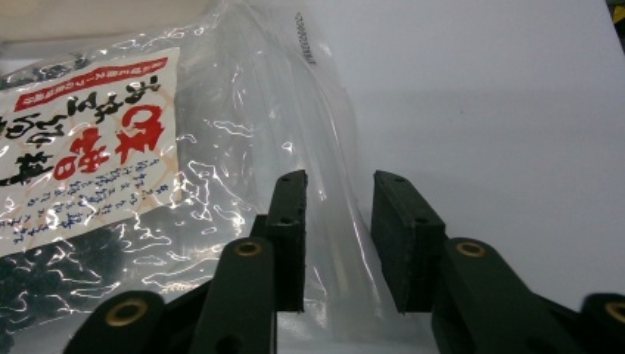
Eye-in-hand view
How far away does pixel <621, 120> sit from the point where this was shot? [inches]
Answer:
4.8 in
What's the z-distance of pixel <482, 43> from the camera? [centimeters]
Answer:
15.2 cm
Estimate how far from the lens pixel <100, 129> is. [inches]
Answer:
5.4 in
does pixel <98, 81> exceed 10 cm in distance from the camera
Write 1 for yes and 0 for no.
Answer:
1
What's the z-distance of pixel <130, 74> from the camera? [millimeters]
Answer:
152 mm
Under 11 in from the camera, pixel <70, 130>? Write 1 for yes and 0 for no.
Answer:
1
